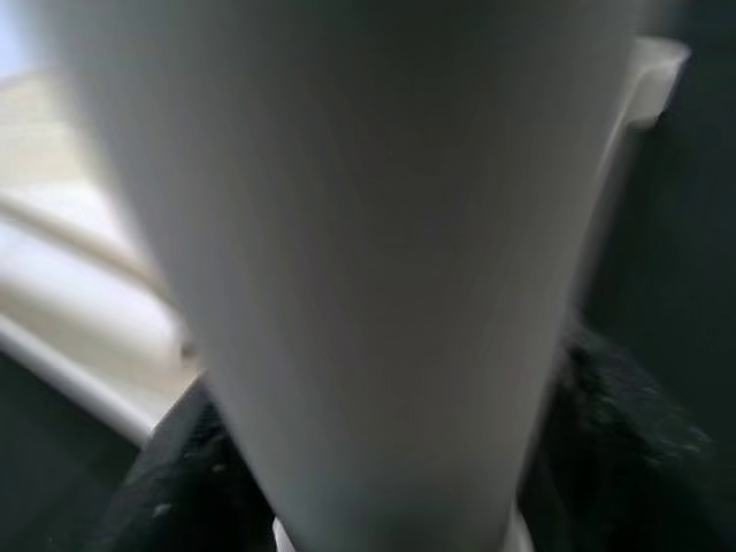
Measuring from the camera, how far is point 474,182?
0.045 metres

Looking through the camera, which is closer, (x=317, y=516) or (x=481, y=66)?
(x=481, y=66)

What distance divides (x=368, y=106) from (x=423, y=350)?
2.7cm

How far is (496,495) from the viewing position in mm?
65

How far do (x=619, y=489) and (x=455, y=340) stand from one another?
0.110ft

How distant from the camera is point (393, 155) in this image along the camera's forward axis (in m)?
0.044

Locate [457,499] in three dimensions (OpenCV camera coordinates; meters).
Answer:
(0.012, 0.030, 0.061)

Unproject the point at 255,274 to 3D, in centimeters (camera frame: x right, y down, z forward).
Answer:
(-1.3, 0.0, 5.3)

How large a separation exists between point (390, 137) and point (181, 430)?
49 millimetres

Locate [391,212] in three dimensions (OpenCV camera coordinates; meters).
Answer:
(0.002, -0.006, 0.046)

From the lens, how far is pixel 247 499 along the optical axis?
0.215ft

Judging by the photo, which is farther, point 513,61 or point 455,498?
point 455,498

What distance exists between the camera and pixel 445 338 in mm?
53

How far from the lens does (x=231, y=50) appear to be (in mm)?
41

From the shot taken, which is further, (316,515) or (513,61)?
(316,515)

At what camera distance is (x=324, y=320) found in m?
0.053

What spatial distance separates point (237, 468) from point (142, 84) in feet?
0.162

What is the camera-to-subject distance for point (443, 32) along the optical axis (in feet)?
0.126

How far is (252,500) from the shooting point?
6.6cm

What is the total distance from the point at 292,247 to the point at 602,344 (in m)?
0.049
